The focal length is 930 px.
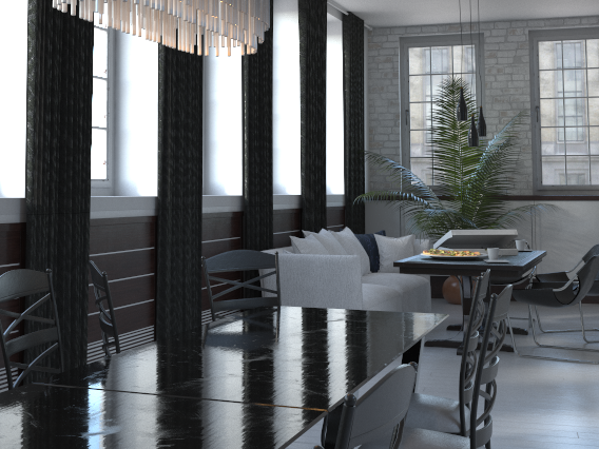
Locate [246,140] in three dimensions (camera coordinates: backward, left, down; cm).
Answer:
(-769, 44, -69)

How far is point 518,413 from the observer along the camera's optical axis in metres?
5.54

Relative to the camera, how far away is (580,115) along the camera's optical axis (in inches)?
449

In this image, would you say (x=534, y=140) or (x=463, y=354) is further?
(x=534, y=140)

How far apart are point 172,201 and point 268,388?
3889 millimetres

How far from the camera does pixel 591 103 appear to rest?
11.4m

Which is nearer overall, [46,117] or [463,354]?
[463,354]

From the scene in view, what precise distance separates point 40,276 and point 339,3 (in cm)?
724

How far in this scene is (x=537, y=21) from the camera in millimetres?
11340

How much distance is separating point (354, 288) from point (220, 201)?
123 centimetres

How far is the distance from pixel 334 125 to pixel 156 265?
4808 millimetres

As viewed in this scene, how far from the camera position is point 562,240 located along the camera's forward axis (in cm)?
1085

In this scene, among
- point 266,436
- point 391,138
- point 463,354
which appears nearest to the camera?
point 266,436

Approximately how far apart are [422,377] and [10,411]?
176 inches

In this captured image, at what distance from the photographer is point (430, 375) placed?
6.60 meters

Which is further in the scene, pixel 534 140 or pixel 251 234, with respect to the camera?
pixel 534 140

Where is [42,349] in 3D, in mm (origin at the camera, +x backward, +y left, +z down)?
(-5006, 1375, 670)

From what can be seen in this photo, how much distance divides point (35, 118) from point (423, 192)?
760cm

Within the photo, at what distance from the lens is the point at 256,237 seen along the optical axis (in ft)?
25.8

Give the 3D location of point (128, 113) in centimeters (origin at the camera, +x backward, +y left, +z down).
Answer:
(-641, 119, -77)

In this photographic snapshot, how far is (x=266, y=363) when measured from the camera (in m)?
3.06

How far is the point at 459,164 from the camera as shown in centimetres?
1069

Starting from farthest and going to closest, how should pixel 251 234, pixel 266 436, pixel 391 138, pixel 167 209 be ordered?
pixel 391 138 → pixel 251 234 → pixel 167 209 → pixel 266 436
